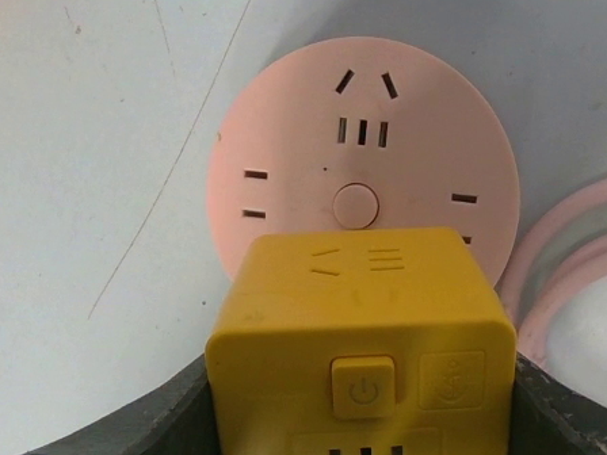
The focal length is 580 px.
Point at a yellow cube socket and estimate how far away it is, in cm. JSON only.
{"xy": [361, 344], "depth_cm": 10.8}
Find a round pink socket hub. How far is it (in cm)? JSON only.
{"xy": [365, 146], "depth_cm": 18.1}
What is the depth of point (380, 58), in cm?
17.4
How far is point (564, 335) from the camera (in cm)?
21.5
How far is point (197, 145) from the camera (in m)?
0.219
